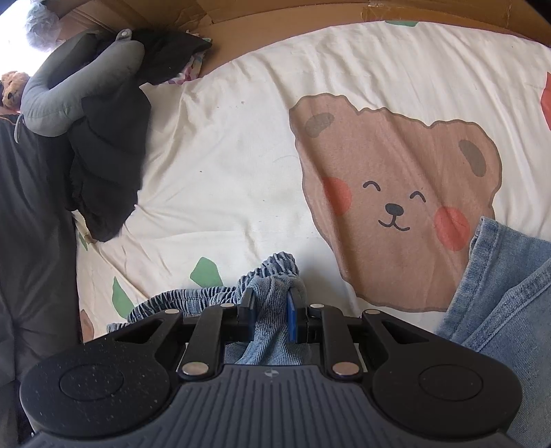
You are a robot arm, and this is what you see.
Q: Estimate the distance that separates the point at x=113, y=288 and the point at x=162, y=210. I need it in centimeters.
A: 18.2
Q: For this image, determine the depth of the point at x=161, y=92. I need it in centimeters.
A: 32.3
Q: Is the point at x=162, y=210 or the point at x=300, y=319 the nearer one?
A: point at x=300, y=319
